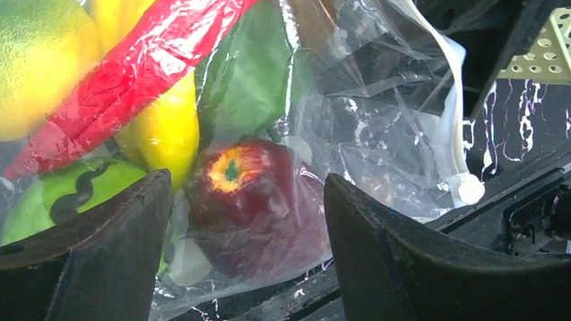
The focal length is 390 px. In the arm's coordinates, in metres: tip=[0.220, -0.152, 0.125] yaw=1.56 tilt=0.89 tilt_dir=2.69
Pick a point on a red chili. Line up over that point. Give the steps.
Red chili: at (158, 50)
Spot straight below the gripper: (216, 167)
Offset right in the picture ~ -0.029 m
Offset up in the picture ~ 0.049 m
Picture right, in the arm's axes = (cos(yaw), sin(yaw)) = (cos(1.56), sin(1.56)) = (0.011, 1.000)
Picture up, in the arm's axes = (-sin(yaw), cos(yaw)) = (-1.000, 0.011)
Move = offset right * picture right + offset up * picture up = -0.029 * (0.011, 1.000) + 0.049 * (-1.000, 0.011) = (-0.049, -0.028) m
New position = tip + move = (0.220, -0.152) + (-0.049, -0.028) = (0.171, -0.180) m
Length of the move = sqrt((-0.049)**2 + (-0.028)**2) = 0.056 m
Already lined up (within 0.02 m)? 0.056 >= 0.02, so no
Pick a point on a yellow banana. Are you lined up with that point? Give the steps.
Yellow banana: at (167, 131)
Spot straight below the gripper: (216, 167)
Offset right in the picture ~ -0.023 m
Offset up in the picture ~ 0.018 m
Picture right, in the arm's axes = (cos(yaw), sin(yaw)) = (cos(1.56), sin(1.56)) = (0.011, 1.000)
Picture up, in the arm's axes = (-sin(yaw), cos(yaw)) = (-1.000, 0.011)
Move = offset right * picture right + offset up * picture up = -0.023 * (0.011, 1.000) + 0.018 * (-1.000, 0.011) = (-0.018, -0.023) m
New position = tip + move = (0.220, -0.152) + (-0.018, -0.023) = (0.202, -0.175) m
Length of the move = sqrt((-0.018)**2 + (-0.023)**2) = 0.029 m
Lined up (within 0.02 m)? 0.029 >= 0.02, so no
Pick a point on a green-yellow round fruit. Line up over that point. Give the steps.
Green-yellow round fruit: at (5, 50)
Spot straight below the gripper: (216, 167)
Offset right in the picture ~ -0.082 m
Offset up in the picture ~ 0.050 m
Picture right, in the arm's axes = (cos(yaw), sin(yaw)) = (cos(1.56), sin(1.56)) = (0.011, 1.000)
Picture up, in the arm's axes = (-sin(yaw), cos(yaw)) = (-1.000, 0.011)
Move = offset right * picture right + offset up * picture up = -0.082 * (0.011, 1.000) + 0.050 * (-1.000, 0.011) = (-0.051, -0.081) m
New position = tip + move = (0.220, -0.152) + (-0.051, -0.081) = (0.169, -0.233) m
Length of the move = sqrt((-0.051)**2 + (-0.081)**2) = 0.096 m
Already lined up (within 0.02 m)? 0.096 >= 0.02, so no
